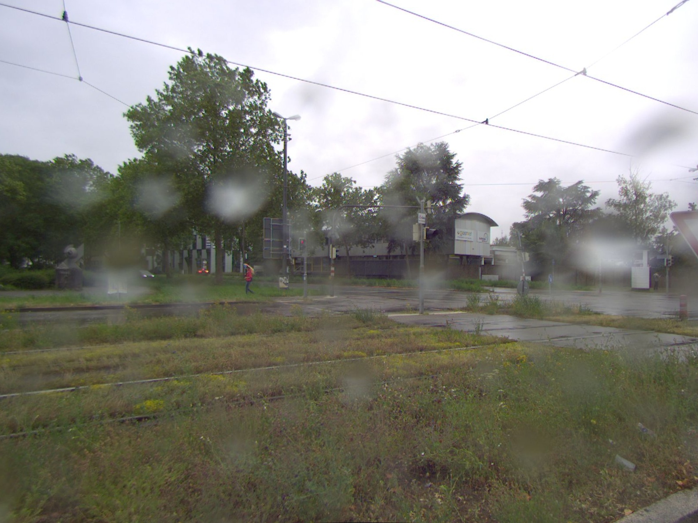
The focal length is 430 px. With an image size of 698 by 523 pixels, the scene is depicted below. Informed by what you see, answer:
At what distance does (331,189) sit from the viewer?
2443 inches

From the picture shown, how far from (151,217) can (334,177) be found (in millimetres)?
27790

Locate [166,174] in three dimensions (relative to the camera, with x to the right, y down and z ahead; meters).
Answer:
(-15.33, -7.03, 37.01)

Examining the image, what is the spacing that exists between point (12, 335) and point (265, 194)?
25.0m

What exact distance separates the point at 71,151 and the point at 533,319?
75061mm

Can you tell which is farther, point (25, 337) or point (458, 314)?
point (458, 314)

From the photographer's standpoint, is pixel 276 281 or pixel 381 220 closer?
pixel 276 281

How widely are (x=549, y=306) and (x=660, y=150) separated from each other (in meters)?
12.0

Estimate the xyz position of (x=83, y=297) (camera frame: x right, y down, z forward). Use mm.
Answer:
(-9231, 1198, 15451)

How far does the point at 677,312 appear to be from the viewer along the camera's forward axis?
12786 millimetres

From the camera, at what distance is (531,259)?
50698 millimetres

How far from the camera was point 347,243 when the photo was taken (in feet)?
244

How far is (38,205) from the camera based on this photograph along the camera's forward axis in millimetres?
44585

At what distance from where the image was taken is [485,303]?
1511 centimetres

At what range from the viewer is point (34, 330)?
8.40 m

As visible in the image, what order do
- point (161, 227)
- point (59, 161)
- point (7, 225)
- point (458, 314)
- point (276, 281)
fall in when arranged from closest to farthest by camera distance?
point (458, 314), point (276, 281), point (161, 227), point (7, 225), point (59, 161)

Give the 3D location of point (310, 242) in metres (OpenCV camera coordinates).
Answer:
(-6.05, -2.98, 68.95)

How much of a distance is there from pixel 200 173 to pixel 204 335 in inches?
1048

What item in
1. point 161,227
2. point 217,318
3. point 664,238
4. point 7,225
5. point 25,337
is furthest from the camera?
point 7,225

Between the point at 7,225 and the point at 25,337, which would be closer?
the point at 25,337

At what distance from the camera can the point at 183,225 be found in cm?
4801

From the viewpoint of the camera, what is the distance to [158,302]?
52.8 feet

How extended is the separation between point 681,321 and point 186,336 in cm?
1307
